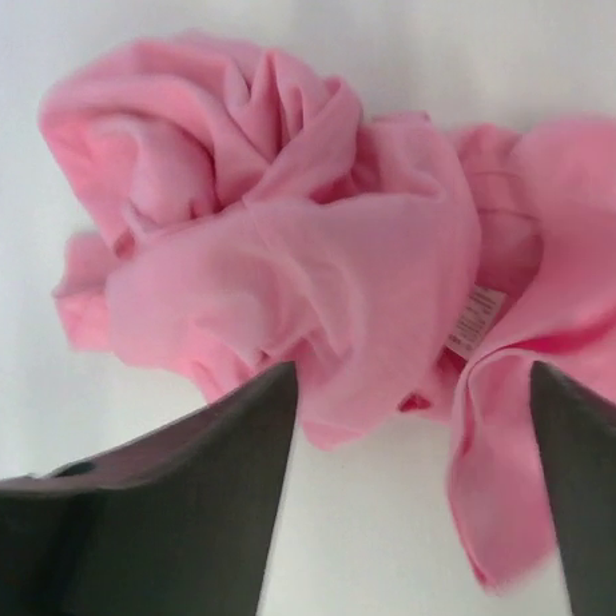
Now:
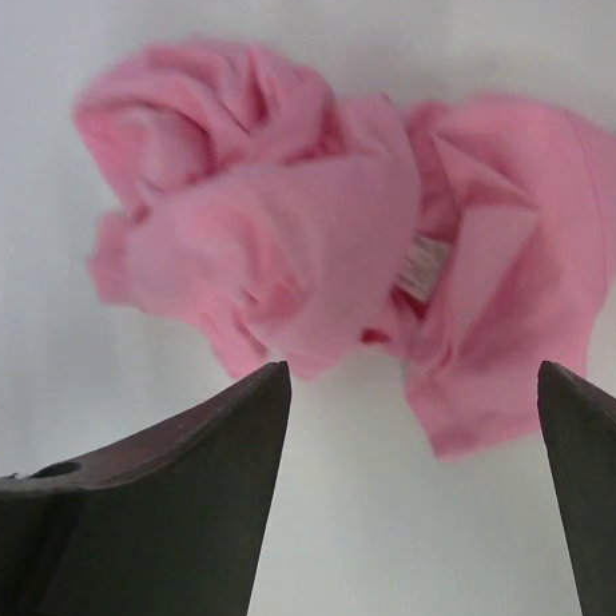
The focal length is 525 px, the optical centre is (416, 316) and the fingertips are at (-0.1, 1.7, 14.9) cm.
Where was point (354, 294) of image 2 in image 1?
[396, 356]
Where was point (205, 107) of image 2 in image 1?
[208, 121]
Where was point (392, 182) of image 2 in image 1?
[449, 225]
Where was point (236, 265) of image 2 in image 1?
[250, 320]
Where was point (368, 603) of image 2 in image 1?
out of view
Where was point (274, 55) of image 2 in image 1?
[295, 61]
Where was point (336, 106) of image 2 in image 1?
[369, 126]
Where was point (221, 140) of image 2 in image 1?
[229, 162]
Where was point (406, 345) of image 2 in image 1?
[447, 410]
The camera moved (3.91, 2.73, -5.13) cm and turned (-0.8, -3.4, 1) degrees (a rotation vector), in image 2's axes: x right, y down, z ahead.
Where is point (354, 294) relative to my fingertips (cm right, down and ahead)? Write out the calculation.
Same point in image 1: (396, 356)
Lens distortion: small
With the camera's turn undone = (396, 356) rotated by (0.8, 3.4, -1) degrees = (428, 349)
Shift in x = 428 - 354 = 74 px
Pixels from centre = 428 - 416 = 12 px
Depth = (focal length * move right - pixels from centre * move ahead) / shift = (525 * 3.91 - 12 * (-5.13)) / 74 = (2052.75 - (-61.56)) / 74 = 2114.31 / 74 = 28.6 cm
Right of the camera = (x - centre x) * depth / focal length = (354 - 416) * 28.6 / 525 = -3.4 cm
Down from the camera = (y - centre y) * depth / focal length = (294 - 316) * 28.6 / 525 = -1.2 cm
From the fingertips = (right, down, depth) - fingertips = (-3.4, -1.2, 28.6) - (-0.1, 1.7, 14.9) = (-3.3, -2.9, 13.7) cm
Would closing now pinch that exact spot? no
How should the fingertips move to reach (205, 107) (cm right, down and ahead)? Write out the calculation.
Same point in image 1: (208, 121)
Lens distortion: small
With the camera's turn undone = (208, 121) rotated by (0.8, 3.4, -1) degrees = (239, 120)
Shift in x = 239 - 205 = 34 px
Pixels from centre = 239 - 416 = -177 px
Depth = (focal length * move right - pixels from centre * move ahead) / shift = (525 * 3.91 - (-177) * (-5.13)) / 34 = (2052.75 - 908.01) / 34 = 1144.74 / 34 = 33.7 cm
Right of the camera ≈ -13.7 cm
Down from the camera ≈ -13.6 cm
From the fingertips = (right, down, depth) - fingertips = (-13.7, -13.6, 33.7) - (-0.1, 1.7, 14.9) = (-13.6, -15.3, 18.8) cm
Would closing now pinch that exact spot? no
